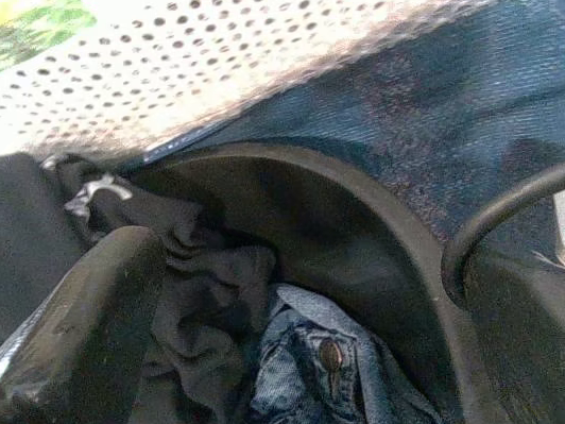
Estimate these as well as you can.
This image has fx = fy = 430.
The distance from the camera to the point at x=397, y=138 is 11 in.
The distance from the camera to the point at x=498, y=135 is 11 in.
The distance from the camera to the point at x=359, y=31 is 8 in.
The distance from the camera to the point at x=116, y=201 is 9 in.
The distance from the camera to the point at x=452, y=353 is 5 in.
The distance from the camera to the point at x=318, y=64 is 8 in.
